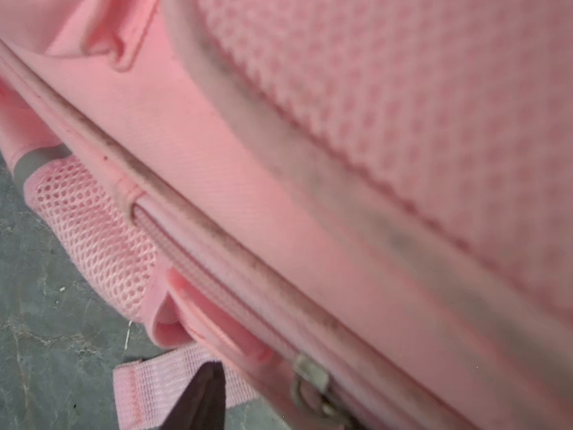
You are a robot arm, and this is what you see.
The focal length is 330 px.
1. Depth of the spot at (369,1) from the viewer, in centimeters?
4.6 cm
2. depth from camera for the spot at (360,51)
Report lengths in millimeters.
46 mm
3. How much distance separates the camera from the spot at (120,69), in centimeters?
7.0 cm
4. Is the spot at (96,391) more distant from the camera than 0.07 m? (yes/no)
Yes
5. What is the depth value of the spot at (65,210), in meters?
0.136 m
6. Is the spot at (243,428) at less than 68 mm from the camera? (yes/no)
No
